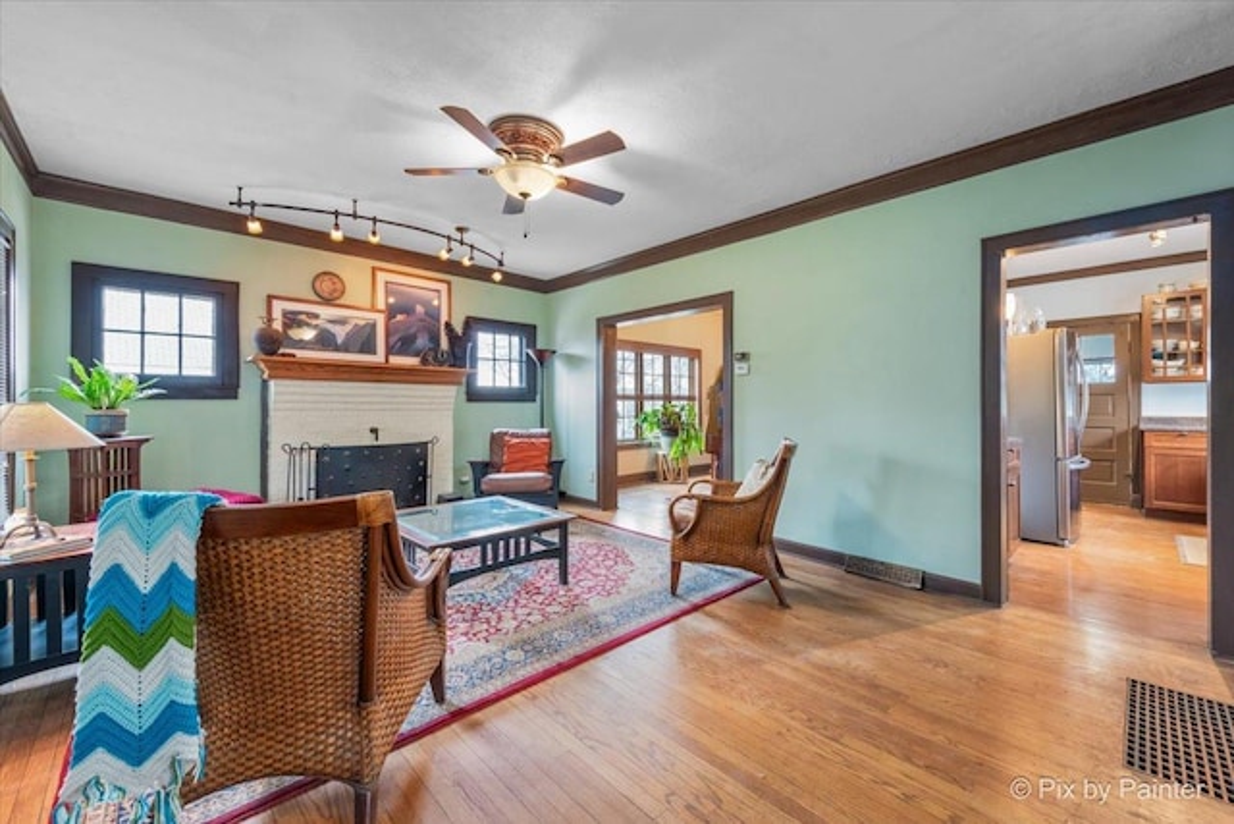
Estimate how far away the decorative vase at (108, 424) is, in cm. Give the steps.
Edge pixels: (84, 424), (127, 424)
Real size ≈ 27.5 cm
Apparent size = 127 - 84 = 43 px
Focal length ≈ 510 px
Distance from the camera = focal length × real size / apparent size = 510 × 27.5 / 43 = 326.2 cm
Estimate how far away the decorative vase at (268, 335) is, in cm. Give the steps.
Edge pixels: (267, 318), (267, 355)
Real size ≈ 30.3 cm
Apparent size = 355 - 318 = 37 px
Distance from the camera = focal length × real size / apparent size = 510 × 30.3 / 37 = 417.6 cm
